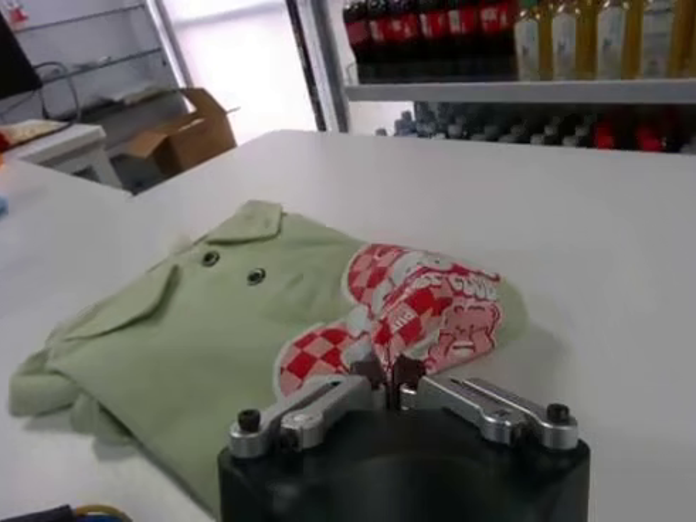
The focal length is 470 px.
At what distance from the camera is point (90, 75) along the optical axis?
2445mm

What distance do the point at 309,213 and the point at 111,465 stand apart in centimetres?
26.7

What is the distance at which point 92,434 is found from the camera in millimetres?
270

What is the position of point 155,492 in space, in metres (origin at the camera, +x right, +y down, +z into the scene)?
(-0.094, 0.113, 0.231)

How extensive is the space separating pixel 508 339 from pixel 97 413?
0.236 meters

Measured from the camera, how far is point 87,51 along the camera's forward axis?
2417 mm

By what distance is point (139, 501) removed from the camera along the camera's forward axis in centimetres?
22.8

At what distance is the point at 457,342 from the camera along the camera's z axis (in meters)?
0.256

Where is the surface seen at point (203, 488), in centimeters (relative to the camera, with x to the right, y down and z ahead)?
(-6.7, 10.6, 21.9)

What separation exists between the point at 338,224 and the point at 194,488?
250 millimetres

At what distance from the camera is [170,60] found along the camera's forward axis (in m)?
2.607

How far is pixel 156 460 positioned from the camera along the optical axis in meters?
0.246

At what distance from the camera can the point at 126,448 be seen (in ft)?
0.842

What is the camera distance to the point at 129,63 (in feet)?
8.370

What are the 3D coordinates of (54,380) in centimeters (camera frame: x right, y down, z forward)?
(-17.8, 7.3, 29.1)
